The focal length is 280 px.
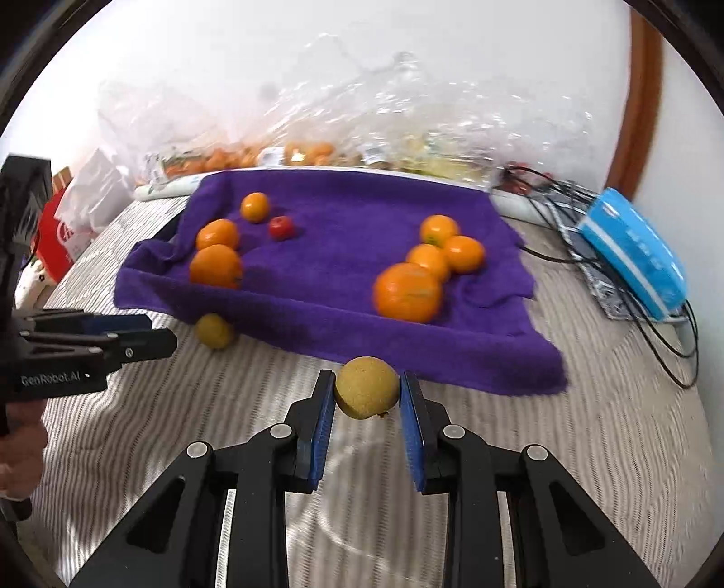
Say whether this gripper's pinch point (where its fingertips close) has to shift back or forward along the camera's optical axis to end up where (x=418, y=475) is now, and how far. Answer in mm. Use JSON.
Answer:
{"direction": "back", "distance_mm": 64}

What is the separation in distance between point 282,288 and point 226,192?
0.19 m

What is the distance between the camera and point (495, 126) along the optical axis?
30.7 cm

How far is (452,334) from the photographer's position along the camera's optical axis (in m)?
0.14

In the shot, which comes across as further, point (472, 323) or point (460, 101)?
point (460, 101)

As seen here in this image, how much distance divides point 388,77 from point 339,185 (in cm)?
21.6

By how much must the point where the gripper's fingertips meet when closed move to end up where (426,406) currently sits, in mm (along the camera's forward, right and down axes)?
(-38, 19, -2)

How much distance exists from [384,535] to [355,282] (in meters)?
0.17

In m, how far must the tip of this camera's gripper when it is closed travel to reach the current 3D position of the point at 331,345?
0.04

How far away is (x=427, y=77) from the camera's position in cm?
30.2

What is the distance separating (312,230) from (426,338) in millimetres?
170

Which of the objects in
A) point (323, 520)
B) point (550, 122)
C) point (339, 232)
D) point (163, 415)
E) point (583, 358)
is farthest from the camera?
point (550, 122)

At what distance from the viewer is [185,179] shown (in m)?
0.34

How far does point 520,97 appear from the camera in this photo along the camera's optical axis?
0.925ft

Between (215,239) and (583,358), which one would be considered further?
(215,239)

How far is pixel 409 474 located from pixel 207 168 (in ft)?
1.63

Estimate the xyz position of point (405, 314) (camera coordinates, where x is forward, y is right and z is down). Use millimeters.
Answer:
(167, 23, 4)

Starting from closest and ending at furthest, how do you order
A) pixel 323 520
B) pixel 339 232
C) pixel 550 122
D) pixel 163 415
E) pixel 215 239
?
pixel 323 520
pixel 163 415
pixel 215 239
pixel 339 232
pixel 550 122

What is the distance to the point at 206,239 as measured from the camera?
0.704ft

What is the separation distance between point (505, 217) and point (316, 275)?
0.25 meters

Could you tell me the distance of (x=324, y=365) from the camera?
0.17m

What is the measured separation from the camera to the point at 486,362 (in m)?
0.15

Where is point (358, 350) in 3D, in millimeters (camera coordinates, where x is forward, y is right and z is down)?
(162, -5, 25)

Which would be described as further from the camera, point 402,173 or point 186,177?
point 186,177

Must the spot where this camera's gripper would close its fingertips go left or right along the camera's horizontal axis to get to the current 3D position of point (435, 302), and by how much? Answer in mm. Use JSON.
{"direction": "right", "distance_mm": 41}

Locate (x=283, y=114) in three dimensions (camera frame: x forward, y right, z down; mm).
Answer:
(343, -131, -302)

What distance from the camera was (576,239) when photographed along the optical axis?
0.819 ft
